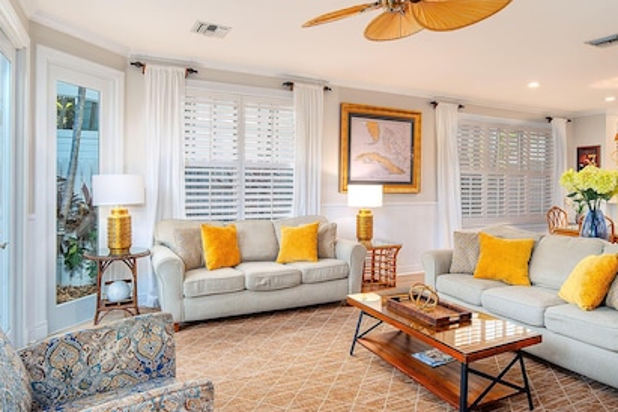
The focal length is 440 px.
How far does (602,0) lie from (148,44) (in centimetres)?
389

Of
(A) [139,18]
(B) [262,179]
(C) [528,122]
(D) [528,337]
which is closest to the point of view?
(D) [528,337]

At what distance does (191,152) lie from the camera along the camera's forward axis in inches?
194

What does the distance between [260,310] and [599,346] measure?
271 cm

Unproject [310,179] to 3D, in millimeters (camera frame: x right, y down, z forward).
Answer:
(30, -333, 5385)

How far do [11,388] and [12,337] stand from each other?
2.22 m

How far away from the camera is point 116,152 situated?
4.51 meters

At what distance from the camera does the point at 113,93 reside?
14.7 feet

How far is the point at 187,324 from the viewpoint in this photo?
406 centimetres

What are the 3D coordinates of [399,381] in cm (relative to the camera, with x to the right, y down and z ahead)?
(60, 115, 296)

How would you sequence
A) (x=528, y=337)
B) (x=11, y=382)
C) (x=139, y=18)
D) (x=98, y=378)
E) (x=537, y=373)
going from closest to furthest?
(x=11, y=382)
(x=98, y=378)
(x=528, y=337)
(x=537, y=373)
(x=139, y=18)

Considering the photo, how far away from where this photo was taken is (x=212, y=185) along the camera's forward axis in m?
5.06

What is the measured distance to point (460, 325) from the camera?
2.72 meters

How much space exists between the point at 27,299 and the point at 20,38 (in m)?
1.98

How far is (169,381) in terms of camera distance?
198cm

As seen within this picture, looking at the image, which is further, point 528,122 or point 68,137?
point 528,122

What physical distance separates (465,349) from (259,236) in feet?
9.14

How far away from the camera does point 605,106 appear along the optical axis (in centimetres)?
676

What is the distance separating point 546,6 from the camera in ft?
10.1

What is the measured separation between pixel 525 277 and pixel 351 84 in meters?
3.23

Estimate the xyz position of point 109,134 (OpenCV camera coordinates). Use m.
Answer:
(-1.98, -0.72, 4.46)

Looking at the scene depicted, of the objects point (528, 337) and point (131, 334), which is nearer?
point (131, 334)

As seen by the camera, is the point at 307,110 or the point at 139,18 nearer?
the point at 139,18
